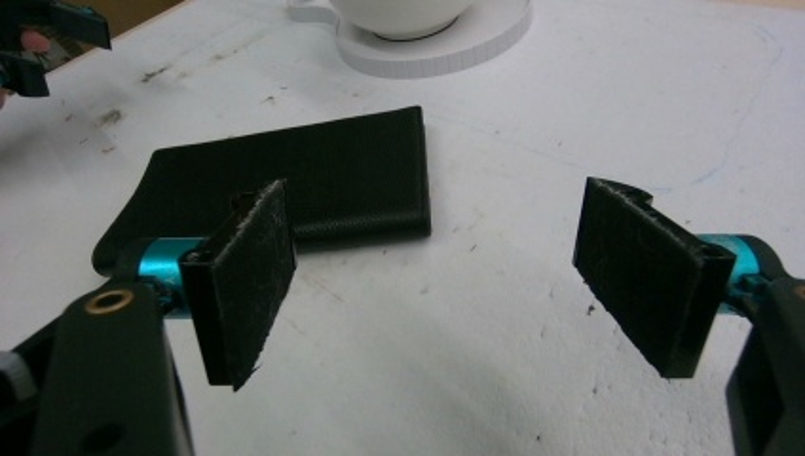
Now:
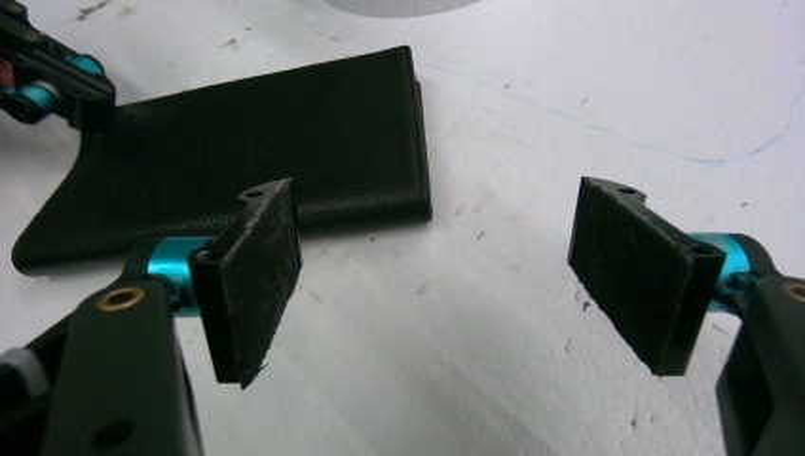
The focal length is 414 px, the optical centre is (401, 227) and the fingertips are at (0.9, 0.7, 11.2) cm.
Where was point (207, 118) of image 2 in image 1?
[252, 157]
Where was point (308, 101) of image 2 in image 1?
[334, 144]
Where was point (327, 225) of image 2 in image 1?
[347, 238]
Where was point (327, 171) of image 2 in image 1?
[348, 196]
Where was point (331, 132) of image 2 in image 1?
[352, 166]
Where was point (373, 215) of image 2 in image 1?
[383, 230]
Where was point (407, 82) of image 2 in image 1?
[416, 131]
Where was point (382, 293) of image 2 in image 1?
[392, 294]
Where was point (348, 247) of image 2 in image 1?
[364, 258]
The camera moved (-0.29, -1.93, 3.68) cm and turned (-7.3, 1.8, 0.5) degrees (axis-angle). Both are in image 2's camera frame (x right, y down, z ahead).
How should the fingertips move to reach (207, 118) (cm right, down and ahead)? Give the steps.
Match in image 1: (252, 157)
Lens distortion: small
Corrected for the turn = (252, 157) rotated by (7.3, -1.8, -0.5) degrees = (231, 101)
Disparity in x = 231 - 207 = 24 px
Pixels from centre = 231 - 401 = -170 px
Depth = (focal length * move right - pixels from centre * move ahead) / disparity = (414 * (-0.29) - (-170) * 3.68) / 24 = (-120.06 - (-625.6)) / 24 = 505.54 / 24 = 21.1 cm
Right of the camera = (x - centre x) * depth / focal length = (207 - 401) * 21.1 / 414 = -9.9 cm
Down from the camera = (y - centre y) * depth / focal length = (118 - 227) * 21.1 / 414 = -5.6 cm
From the fingertips = (right, down, depth) - fingertips = (-9.9, -5.6, 21.1) - (0.9, 0.7, 11.2) = (-10.8, -6.3, 9.9) cm
Between the fingers? no
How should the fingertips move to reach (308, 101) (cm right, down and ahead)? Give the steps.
Match in image 1: (334, 144)
Lens distortion: small
Corrected for the turn = (334, 144) rotated by (7.3, -1.8, -0.5) degrees = (317, 87)
Disparity in y = 87 - 101 = -14 px
Pixels from centre = 87 - 227 = -140 px
Depth = (focal length * move down - pixels from centre * move ahead) / disparity = (414 * (-1.93) - (-140) * 3.68) / (-14) = (-799.02 - (-515.2)) / (-14) = -283.82 / (-14) = 20.3 cm
Right of the camera = (x - centre x) * depth / focal length = (308 - 401) * 20.3 / 414 = -4.6 cm
Down from the camera = (y - centre y) * depth / focal length = (101 - 227) * 20.3 / 414 = -6.2 cm
From the fingertips = (right, down, depth) - fingertips = (-4.6, -6.2, 20.3) - (0.9, 0.7, 11.2) = (-5.5, -6.9, 9.1) cm
Between the fingers? no
